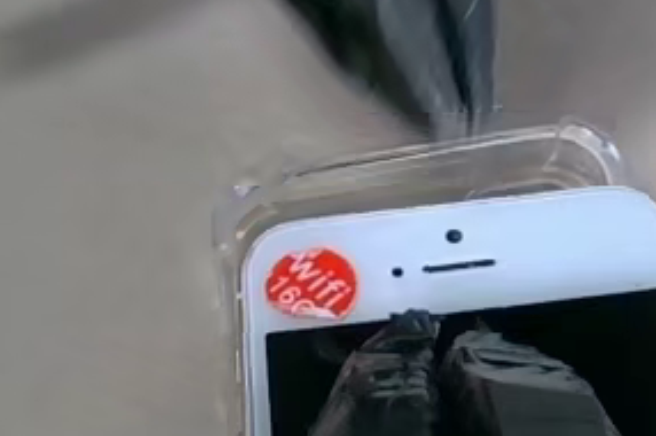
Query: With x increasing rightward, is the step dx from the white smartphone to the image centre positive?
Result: no
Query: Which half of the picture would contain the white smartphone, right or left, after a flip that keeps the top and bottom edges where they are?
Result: left
